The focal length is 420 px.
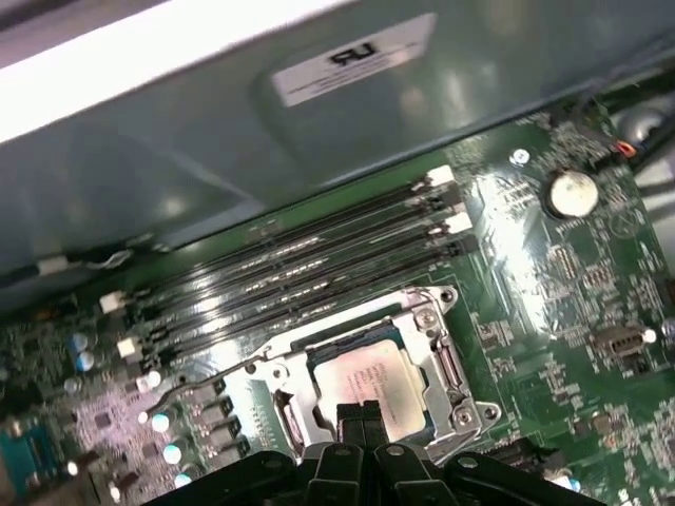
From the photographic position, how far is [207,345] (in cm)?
19.1

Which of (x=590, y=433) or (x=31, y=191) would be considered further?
(x=590, y=433)

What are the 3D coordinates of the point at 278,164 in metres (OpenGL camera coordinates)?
(-0.017, 0.028, -0.129)

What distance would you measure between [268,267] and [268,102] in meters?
0.11

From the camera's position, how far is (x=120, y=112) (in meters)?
0.07

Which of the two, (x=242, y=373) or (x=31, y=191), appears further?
(x=242, y=373)

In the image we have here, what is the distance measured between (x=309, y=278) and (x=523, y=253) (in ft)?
0.32

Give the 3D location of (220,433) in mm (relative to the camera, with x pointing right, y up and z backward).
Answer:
(-51, -78, -184)

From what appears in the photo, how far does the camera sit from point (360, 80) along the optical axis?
0.09 metres

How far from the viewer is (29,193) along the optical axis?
0.291ft

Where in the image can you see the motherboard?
(548, 306)

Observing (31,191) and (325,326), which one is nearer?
(31,191)

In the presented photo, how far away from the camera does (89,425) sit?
7.63 inches

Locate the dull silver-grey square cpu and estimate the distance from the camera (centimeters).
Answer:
(371, 380), 18.0 centimeters

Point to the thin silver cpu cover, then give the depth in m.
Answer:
[348,327], 0.186 m

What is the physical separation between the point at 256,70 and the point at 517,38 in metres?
0.07

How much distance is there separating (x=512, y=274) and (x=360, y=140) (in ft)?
0.32

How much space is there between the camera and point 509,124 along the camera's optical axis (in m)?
0.18

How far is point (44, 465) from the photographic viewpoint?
0.19 metres

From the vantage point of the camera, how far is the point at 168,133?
0.08 metres
